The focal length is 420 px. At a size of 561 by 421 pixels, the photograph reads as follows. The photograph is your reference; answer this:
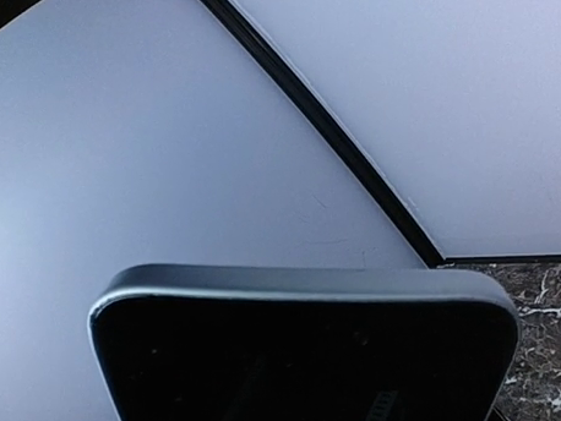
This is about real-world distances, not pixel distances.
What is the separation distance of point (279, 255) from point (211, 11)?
0.497 m

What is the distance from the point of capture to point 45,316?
1.912ft

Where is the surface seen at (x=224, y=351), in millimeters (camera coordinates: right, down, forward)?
(-9, 22, 64)

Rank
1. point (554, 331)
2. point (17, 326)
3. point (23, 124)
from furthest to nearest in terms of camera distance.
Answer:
point (23, 124)
point (17, 326)
point (554, 331)

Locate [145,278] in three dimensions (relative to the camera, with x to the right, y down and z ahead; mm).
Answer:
(-21, 10, 61)

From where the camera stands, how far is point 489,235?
727 mm

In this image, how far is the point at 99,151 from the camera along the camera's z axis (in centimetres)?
65.3

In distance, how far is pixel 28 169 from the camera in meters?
0.599

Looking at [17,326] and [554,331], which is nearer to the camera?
[554,331]

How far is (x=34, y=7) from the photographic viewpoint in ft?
2.036

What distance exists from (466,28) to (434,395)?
544 mm

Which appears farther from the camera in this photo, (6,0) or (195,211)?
(6,0)

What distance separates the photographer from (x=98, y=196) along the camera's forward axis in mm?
644

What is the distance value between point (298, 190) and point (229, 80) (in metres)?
0.248

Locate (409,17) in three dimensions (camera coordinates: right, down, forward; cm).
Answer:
(18.0, -27.5, 53.4)

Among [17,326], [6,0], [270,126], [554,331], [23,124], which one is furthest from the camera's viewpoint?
[6,0]

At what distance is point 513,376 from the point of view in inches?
19.47

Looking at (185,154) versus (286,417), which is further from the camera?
(185,154)

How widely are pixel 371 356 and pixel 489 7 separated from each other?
0.525 m

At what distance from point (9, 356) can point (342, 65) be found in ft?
2.428

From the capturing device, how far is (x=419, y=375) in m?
0.064

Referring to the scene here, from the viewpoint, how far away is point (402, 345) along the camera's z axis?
61mm

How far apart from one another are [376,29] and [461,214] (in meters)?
0.379
